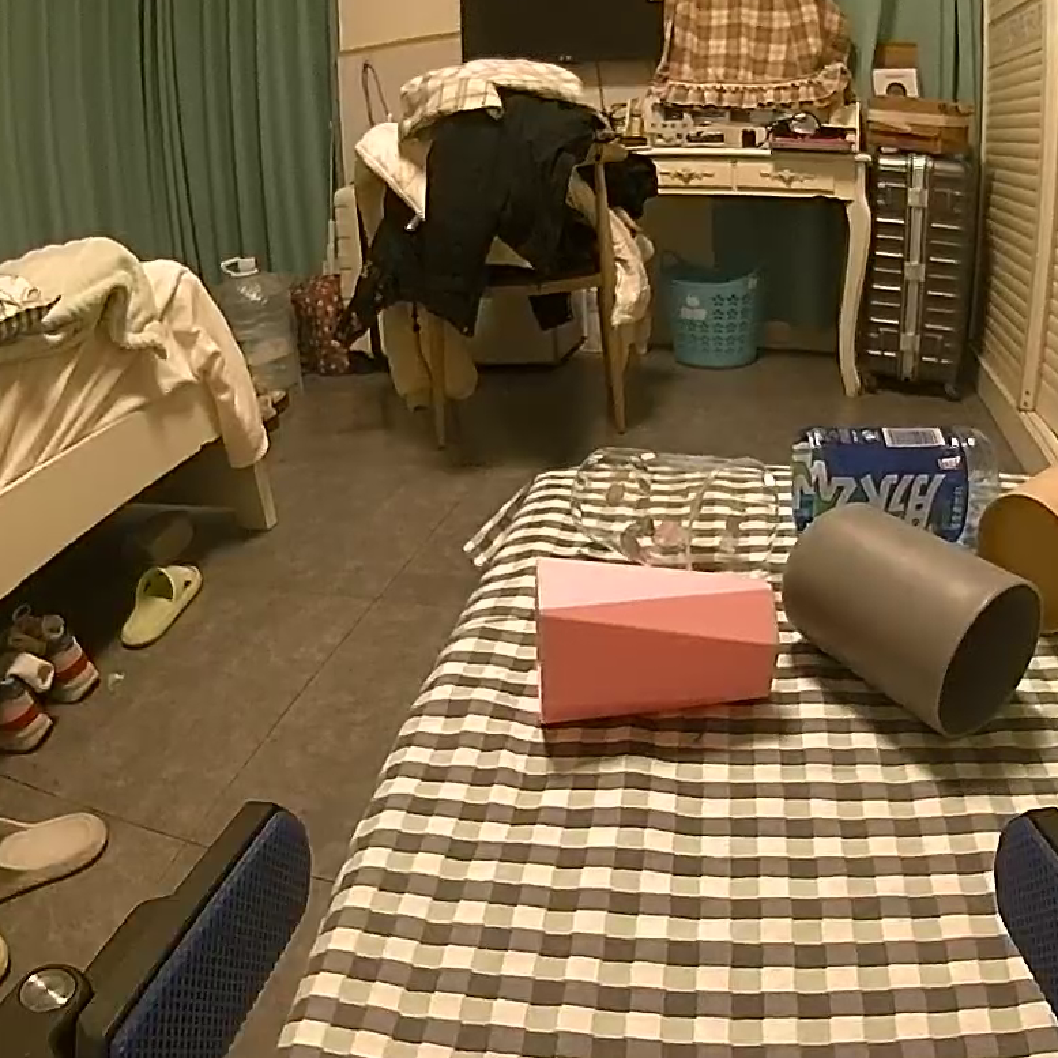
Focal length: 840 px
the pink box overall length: 0.094 m
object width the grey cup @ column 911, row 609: 0.065 m
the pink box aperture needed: 0.058 m
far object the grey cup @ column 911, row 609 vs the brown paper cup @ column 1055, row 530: The brown paper cup
